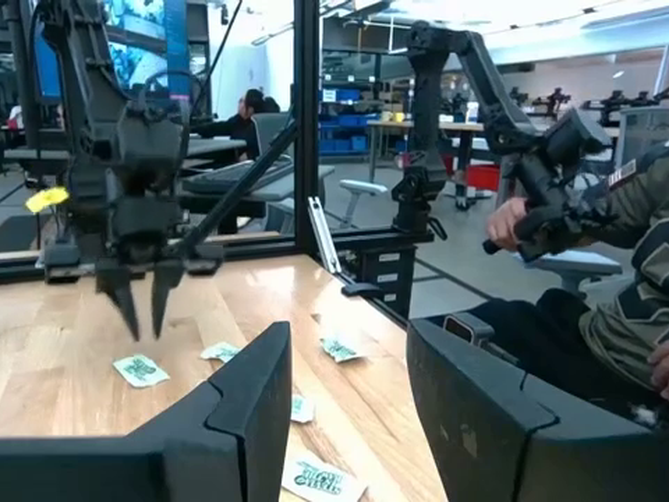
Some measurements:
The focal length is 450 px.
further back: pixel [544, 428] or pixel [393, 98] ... pixel [393, 98]
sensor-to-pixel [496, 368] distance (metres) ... 0.08
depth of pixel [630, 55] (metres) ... 4.60
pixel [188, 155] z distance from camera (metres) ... 1.37
